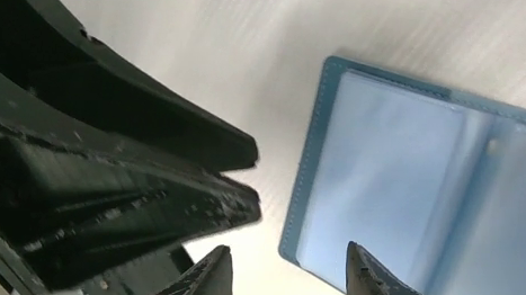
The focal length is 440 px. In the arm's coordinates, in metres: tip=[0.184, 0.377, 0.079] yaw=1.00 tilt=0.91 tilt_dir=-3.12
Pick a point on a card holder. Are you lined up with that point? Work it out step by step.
Card holder: at (517, 215)
Going straight down, the gripper lands at: (361, 226)
Error right in the picture: about 0.061 m
Error up in the picture: about 0.012 m
Picture right, in the arm's axes = (cos(yaw), sin(yaw)) = (cos(1.00), sin(1.00)) = (0.540, 0.841)
Picture up, in the arm's axes = (-sin(yaw), cos(yaw)) = (-0.841, 0.540)
Move = error right * picture right + error up * picture up = 0.061 * (0.540, 0.841) + 0.012 * (-0.841, 0.540) = (0.023, 0.058) m
New position = tip + move = (0.184, 0.377) + (0.023, 0.058) = (0.207, 0.435) m
Distance to move = sqrt(0.023^2 + 0.058^2) = 0.062 m
Lined up (within 0.02 m)? 0.062 >= 0.02, so no
